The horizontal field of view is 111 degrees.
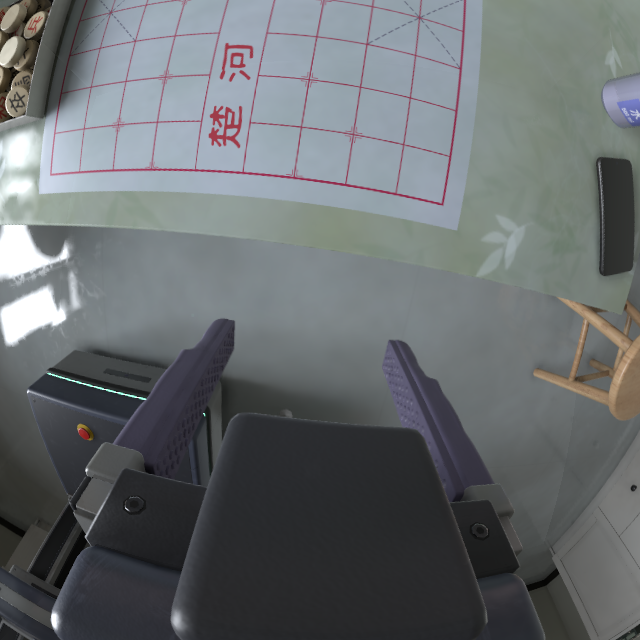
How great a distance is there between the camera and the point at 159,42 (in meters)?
0.22

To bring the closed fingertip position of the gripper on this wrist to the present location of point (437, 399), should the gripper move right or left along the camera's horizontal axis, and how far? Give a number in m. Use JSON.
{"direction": "right", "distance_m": 0.049}

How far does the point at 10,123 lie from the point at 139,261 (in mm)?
528

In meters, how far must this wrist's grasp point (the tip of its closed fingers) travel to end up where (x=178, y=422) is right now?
0.09

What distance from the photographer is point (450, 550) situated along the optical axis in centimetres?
2.9

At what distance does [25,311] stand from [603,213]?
4.538 ft

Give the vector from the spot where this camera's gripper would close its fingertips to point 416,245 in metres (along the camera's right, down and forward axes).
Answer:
(0.099, -0.085, 0.140)

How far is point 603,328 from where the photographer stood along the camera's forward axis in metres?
0.60

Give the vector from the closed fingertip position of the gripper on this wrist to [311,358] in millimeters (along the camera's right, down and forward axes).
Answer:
(-17, 84, 662)

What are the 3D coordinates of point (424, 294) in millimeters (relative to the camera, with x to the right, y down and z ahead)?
(254, -62, 775)

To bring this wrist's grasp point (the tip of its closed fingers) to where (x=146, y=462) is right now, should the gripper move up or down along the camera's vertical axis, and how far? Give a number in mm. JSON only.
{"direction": "down", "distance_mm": 23}

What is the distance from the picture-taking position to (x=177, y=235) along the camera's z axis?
0.71 m

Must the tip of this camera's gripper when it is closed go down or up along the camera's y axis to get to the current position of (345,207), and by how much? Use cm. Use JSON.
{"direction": "up", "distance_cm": 11.7}

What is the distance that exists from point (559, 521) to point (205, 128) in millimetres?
2142

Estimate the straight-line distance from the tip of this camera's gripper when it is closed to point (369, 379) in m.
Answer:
0.71

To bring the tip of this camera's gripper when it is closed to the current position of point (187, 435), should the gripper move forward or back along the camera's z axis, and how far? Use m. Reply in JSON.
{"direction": "back", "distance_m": 0.072}

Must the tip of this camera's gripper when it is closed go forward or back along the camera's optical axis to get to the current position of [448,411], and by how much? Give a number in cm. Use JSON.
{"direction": "back", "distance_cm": 5.8}

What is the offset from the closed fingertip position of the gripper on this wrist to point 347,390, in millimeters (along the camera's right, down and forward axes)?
(78, 175, 698)

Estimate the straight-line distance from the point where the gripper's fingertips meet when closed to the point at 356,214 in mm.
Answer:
174

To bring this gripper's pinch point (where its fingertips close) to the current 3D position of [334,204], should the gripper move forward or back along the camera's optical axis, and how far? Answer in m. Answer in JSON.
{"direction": "forward", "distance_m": 0.125}
